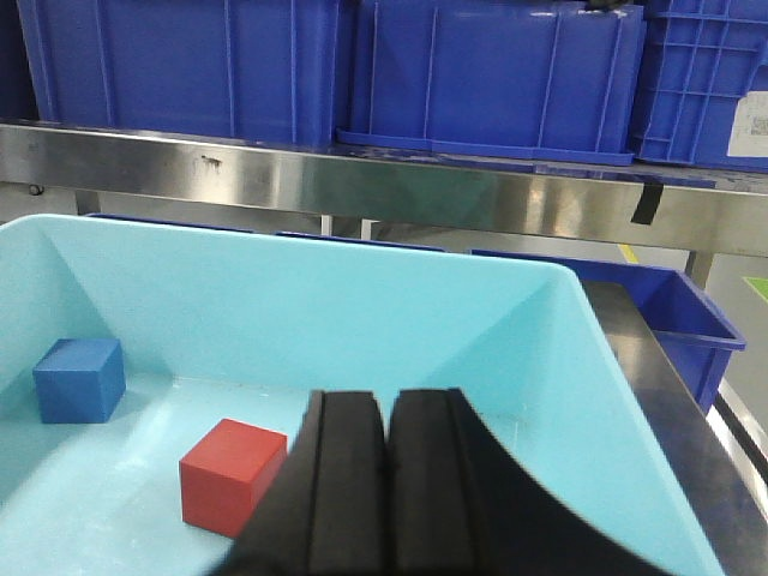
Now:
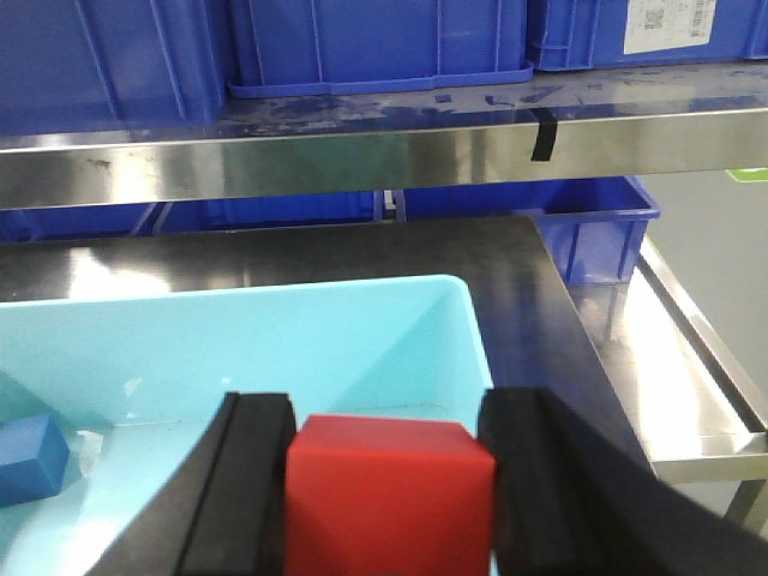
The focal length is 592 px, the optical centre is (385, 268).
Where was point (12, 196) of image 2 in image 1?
[125, 180]
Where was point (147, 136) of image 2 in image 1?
[260, 145]
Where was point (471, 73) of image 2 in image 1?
[570, 152]
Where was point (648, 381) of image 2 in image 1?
hidden
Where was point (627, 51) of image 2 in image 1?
[730, 153]
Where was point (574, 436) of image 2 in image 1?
on the gripper
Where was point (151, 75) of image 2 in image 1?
[275, 97]
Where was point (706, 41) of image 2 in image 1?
out of view
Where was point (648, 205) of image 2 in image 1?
[732, 336]
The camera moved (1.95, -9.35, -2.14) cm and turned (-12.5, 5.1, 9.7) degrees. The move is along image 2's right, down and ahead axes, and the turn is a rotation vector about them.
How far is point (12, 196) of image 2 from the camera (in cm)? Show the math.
Match in image 1: (125, 180)
Lens distortion: small
With the camera's turn undone = (125, 180) rotated by (12.5, -5.1, -9.7) degrees = (20, 90)
Disparity in y = 90 - 196 = -106 px
Pixels from centre = 90 - 268 = -178 px
Depth = (focal length * move down - pixels from centre * move ahead) / disparity = (592 * (-9.35) - (-178) * (-2.14)) / (-106) = (-5535.2 - 380.92) / (-106) = -5916.12 / (-106) = 55.8 cm
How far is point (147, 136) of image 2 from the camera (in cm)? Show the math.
Match in image 1: (260, 145)
Lens distortion: small
With the camera's turn undone = (260, 145) rotated by (12.5, -5.1, -9.7) degrees = (160, 28)
Disparity in y = 28 - 136 = -108 px
Pixels from centre = 28 - 268 = -240 px
Depth = (focal length * move down - pixels from centre * move ahead) / disparity = (592 * (-9.35) - (-240) * (-2.14)) / (-108) = (-5535.2 - 513.6) / (-108) = -6048.8 / (-108) = 56.0 cm
